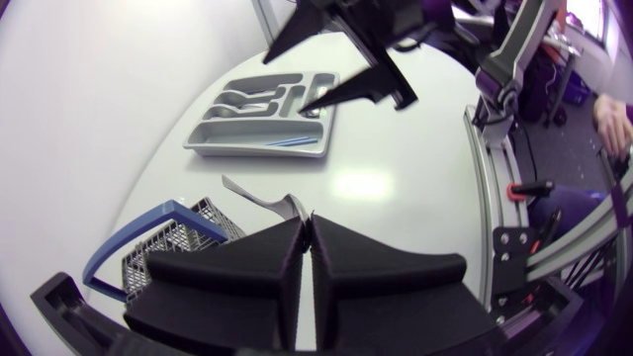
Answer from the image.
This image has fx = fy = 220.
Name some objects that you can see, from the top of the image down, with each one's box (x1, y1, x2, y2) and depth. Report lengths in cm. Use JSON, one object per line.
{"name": "gray cutlery tray", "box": [183, 72, 339, 157], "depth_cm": 56.9}
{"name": "dish rack basket", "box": [83, 198, 245, 306], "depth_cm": 20.9}

